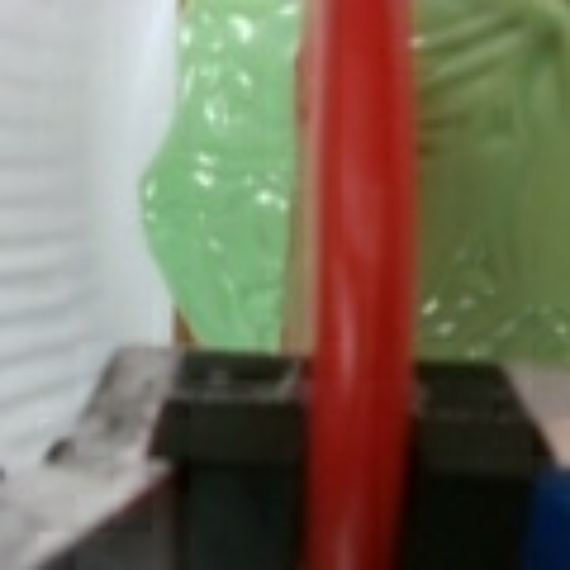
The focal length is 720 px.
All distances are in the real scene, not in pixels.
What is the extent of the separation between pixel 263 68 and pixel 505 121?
1.37 inches

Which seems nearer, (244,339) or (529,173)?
(529,173)

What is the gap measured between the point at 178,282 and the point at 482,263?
0.050 metres

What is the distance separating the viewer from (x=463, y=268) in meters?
0.093

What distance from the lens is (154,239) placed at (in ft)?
0.379

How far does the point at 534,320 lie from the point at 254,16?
0.055 m

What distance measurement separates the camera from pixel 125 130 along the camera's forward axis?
5.30 inches

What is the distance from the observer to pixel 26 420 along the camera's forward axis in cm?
15.3

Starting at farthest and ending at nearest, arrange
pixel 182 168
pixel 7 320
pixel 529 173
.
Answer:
pixel 7 320
pixel 182 168
pixel 529 173

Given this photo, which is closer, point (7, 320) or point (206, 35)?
point (206, 35)

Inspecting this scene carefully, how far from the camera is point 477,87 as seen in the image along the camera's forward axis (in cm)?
8.5

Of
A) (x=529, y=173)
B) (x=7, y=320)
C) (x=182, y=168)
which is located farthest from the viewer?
(x=7, y=320)

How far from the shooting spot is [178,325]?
0.124 meters

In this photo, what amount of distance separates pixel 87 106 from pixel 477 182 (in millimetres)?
78

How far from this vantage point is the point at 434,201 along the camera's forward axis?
0.301 ft

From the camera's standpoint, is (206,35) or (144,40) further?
(144,40)

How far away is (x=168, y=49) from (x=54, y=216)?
4.1 centimetres

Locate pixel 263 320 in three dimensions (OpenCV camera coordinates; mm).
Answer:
(-7, 2, 114)

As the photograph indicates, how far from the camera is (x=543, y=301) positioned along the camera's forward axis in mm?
91

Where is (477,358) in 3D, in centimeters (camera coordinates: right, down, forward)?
(2.3, 0.7, 9.6)

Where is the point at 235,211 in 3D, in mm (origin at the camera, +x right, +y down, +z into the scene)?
(-11, -15, 109)

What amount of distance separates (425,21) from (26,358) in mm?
107

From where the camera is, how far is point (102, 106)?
0.436 feet
